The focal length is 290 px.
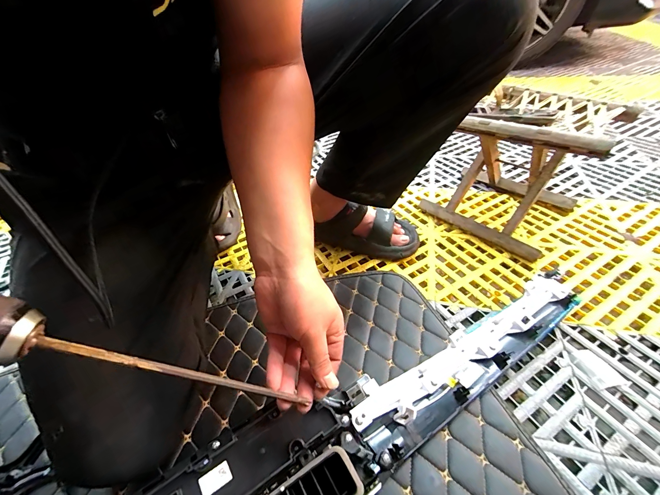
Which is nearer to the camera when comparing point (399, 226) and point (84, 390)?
point (84, 390)

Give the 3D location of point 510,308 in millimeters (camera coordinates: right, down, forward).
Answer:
(289, 98, 459)

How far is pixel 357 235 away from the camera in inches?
24.55

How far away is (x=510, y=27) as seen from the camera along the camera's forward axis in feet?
0.839

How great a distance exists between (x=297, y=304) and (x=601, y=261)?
0.662 m

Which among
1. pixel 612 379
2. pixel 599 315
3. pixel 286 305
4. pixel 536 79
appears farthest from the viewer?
pixel 536 79

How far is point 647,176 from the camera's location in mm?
808

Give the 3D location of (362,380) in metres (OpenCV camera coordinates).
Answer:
(0.045, 0.185, 0.398)

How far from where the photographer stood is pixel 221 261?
2.129 feet

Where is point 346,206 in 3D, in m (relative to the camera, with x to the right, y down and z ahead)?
(0.036, -0.086, 0.606)

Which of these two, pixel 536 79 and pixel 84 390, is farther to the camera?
pixel 536 79

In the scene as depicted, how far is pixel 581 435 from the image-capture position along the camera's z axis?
36.5 cm

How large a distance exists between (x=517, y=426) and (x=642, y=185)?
84.7 cm

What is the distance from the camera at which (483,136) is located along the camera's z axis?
0.541 metres

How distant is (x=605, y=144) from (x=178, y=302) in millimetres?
628

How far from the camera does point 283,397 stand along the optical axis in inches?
10.50

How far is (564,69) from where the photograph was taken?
6.150ft

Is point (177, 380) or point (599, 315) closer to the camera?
point (177, 380)

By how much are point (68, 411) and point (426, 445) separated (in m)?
0.397

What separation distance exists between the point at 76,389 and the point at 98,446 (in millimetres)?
59

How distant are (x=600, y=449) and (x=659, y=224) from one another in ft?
1.918

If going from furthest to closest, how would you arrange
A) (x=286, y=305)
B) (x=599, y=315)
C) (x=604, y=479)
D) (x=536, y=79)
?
(x=536, y=79) > (x=599, y=315) > (x=604, y=479) > (x=286, y=305)

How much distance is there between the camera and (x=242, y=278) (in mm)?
603
